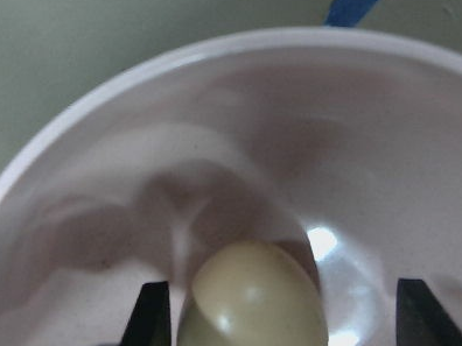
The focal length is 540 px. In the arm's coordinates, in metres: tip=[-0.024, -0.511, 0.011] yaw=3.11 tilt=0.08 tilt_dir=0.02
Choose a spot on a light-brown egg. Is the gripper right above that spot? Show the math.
Light-brown egg: at (250, 329)
Spot straight below the gripper: (280, 308)
Gap right in the image ≈ -0.007 m
Gap up in the image ≈ 0.006 m (measured in the arm's xy plane; from this camera angle, the point appears below the landing spot)
Image right, in the arm's axes = (cos(yaw), sin(yaw)) = (cos(3.11), sin(3.11)) = (-1.000, 0.032)
Image up, in the arm's axes = (-sin(yaw), cos(yaw)) = (-0.032, -1.000)
Move = gap right × image right + gap up × image up = -0.007 × (-1.000, 0.032) + 0.006 × (-0.032, -1.000) = (0.007, -0.006) m
Goal = tip + move = (-0.024, -0.511) + (0.007, -0.006) = (-0.017, -0.517) m
Distance to move = √(0.007² + (-0.006)²) = 0.009 m
Lined up (within 0.02 m)? 0.009 < 0.02, so yes
